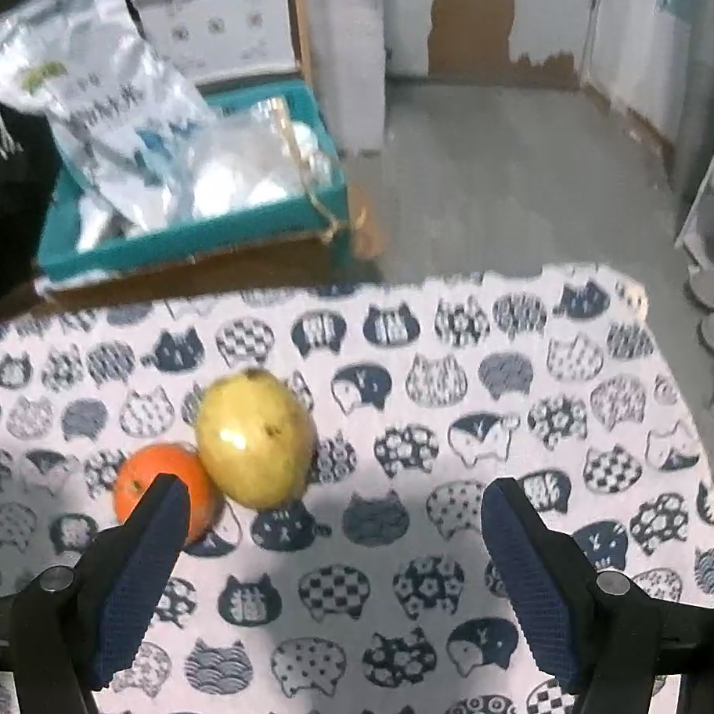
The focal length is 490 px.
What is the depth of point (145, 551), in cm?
8.7
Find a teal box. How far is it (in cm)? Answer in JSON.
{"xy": [265, 223], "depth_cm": 47.9}
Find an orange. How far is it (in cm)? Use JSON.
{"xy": [178, 460], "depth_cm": 25.9}
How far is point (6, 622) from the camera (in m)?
0.062
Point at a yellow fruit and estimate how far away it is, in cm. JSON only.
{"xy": [257, 435], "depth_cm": 25.1}
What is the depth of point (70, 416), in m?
0.326
